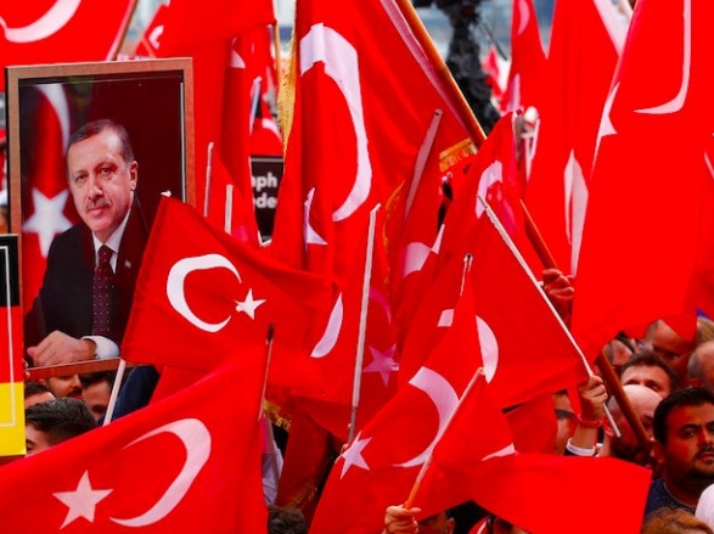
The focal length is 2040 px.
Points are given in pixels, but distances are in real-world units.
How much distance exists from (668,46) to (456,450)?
226 centimetres

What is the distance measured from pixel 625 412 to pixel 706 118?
1.10 m

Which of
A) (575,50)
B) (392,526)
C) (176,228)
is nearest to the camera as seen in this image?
(392,526)

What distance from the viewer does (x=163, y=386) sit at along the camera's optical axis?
670cm

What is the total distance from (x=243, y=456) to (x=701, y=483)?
2.52 meters

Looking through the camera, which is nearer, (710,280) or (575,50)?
(710,280)

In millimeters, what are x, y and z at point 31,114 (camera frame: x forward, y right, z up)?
(6925, -1114, 520)

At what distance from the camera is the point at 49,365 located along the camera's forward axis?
6839 mm

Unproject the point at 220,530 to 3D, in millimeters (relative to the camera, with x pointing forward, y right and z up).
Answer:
(5008, -335, -649)

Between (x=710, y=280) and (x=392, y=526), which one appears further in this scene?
(x=710, y=280)

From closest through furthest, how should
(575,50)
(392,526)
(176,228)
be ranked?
1. (392,526)
2. (176,228)
3. (575,50)

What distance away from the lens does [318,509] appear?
595cm

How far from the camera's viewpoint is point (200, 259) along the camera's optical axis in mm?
6625

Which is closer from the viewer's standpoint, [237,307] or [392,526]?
[392,526]

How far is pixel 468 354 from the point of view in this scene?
19.0 ft

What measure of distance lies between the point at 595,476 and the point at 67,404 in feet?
6.86

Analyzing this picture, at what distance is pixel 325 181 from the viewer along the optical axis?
7.44 meters

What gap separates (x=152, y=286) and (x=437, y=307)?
0.94 meters

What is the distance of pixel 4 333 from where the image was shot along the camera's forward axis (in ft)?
16.2

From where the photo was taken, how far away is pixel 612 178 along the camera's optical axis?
7032mm

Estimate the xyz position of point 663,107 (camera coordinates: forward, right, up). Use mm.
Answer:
(7067, 1056, 549)

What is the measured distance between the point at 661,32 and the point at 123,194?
77.3 inches

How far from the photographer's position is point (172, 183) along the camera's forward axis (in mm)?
7046
